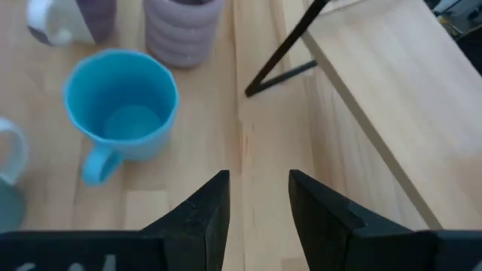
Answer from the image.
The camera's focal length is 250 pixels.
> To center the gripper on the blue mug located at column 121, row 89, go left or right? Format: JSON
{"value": "left"}
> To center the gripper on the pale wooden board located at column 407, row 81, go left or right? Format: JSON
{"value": "right"}
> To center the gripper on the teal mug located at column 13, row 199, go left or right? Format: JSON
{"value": "left"}
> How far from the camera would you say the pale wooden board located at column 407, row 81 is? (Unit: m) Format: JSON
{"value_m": 0.244}
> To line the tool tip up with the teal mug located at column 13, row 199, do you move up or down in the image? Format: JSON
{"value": "down"}
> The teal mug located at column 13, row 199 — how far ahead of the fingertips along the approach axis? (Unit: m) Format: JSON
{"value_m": 0.091}
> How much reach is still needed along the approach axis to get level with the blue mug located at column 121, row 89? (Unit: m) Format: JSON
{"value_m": 0.165}
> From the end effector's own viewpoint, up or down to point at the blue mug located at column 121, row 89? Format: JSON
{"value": "up"}
